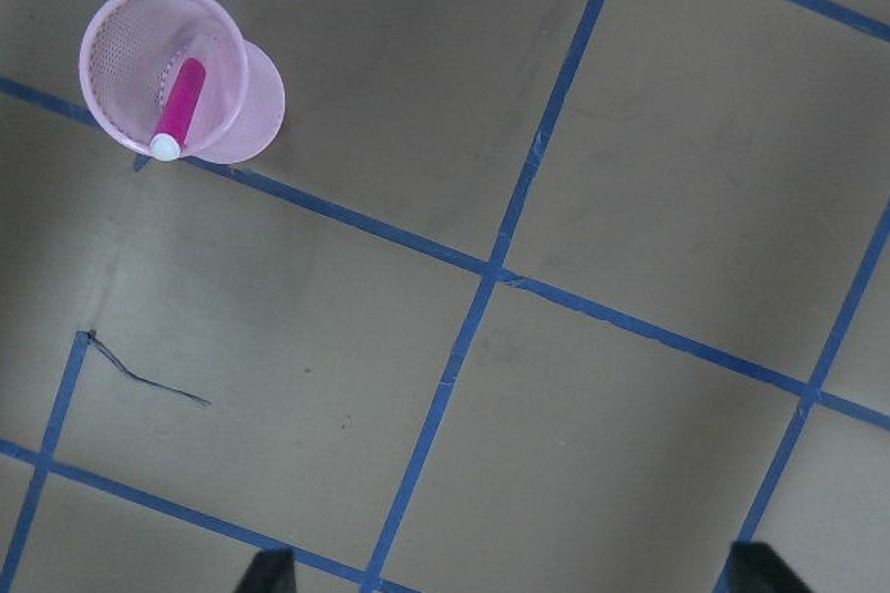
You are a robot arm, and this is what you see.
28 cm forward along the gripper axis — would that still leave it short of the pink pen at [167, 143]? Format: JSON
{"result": false}
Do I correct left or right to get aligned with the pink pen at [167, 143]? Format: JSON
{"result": "left"}
